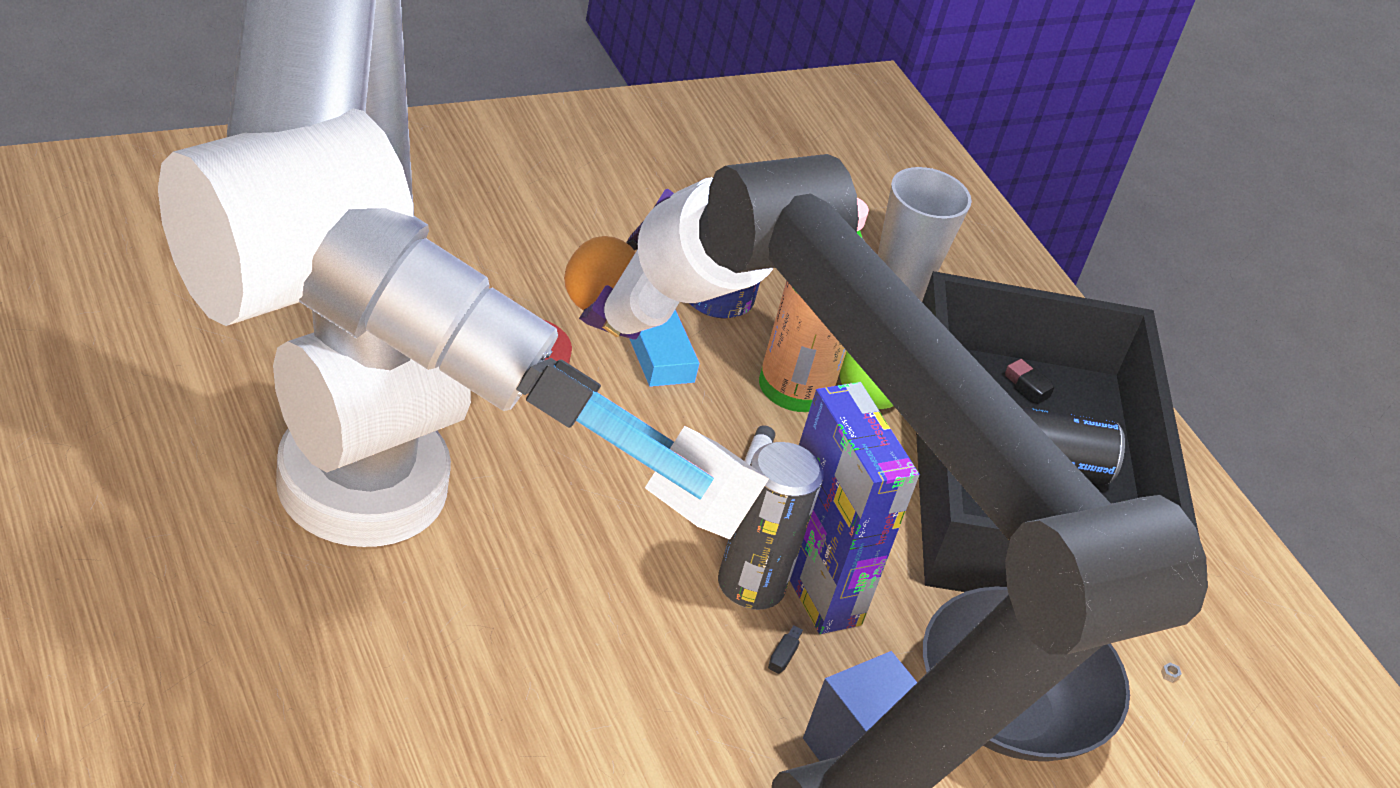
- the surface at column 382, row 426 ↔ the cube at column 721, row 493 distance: 38 cm.
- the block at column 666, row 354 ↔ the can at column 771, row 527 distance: 27 cm.
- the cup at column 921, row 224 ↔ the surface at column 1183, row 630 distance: 41 cm.
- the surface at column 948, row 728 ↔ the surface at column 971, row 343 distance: 72 cm.
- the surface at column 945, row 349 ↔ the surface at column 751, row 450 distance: 54 cm.
